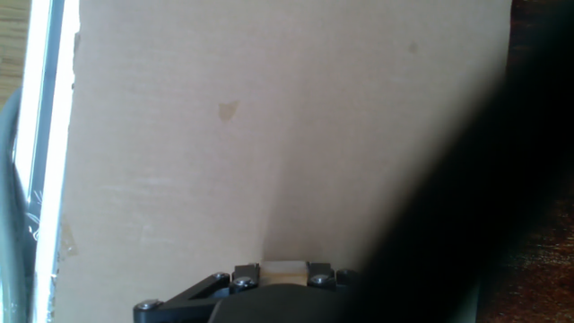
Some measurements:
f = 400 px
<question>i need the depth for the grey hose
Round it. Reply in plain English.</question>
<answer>Close to 27cm.</answer>
